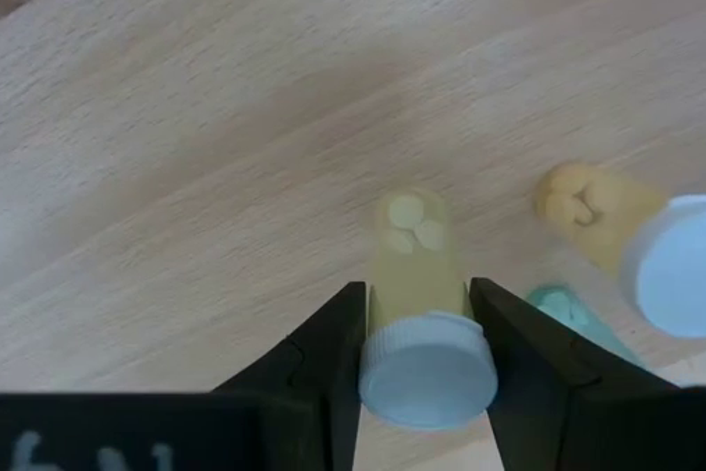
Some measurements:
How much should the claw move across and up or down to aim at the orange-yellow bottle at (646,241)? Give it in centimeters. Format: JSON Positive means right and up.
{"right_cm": 4.2, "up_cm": 2.2}
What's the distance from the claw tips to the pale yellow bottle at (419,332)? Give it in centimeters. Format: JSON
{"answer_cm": 3.1}
